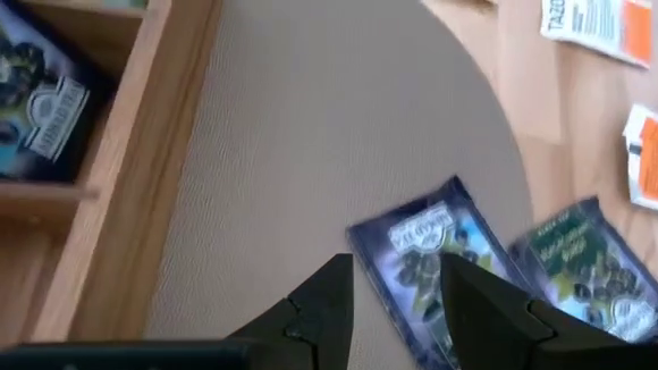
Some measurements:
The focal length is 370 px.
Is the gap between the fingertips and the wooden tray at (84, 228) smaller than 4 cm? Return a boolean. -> false
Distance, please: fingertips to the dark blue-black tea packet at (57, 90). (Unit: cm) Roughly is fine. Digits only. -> 15
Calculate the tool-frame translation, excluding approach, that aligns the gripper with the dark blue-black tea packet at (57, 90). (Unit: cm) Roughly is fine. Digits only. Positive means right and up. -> [-13, 5]
